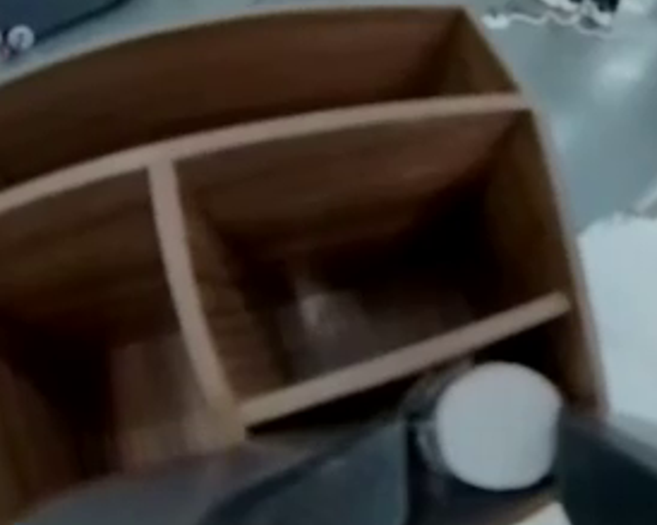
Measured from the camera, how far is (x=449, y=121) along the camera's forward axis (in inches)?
3.98

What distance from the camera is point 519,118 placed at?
0.335ft

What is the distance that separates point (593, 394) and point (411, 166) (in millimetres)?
99

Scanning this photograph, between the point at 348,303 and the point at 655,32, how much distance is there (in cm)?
302.2

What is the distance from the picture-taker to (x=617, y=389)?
0.154 metres

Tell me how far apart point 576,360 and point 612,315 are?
0.111 m

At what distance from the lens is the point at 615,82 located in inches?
50.59

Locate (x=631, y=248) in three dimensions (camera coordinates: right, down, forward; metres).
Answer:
(0.199, -0.007, 0.184)

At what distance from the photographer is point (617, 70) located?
132.4cm

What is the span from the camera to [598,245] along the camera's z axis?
0.187 m

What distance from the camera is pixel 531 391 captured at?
89 mm

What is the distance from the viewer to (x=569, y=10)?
151.6 cm

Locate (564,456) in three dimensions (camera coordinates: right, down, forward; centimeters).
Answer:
(6.2, 5.8, 8.1)

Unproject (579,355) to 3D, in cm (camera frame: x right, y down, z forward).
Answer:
(7.9, 3.3, 9.8)

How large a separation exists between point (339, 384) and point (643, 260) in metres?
0.222

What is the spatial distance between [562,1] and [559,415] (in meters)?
2.459

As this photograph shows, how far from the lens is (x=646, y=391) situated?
0.150 meters
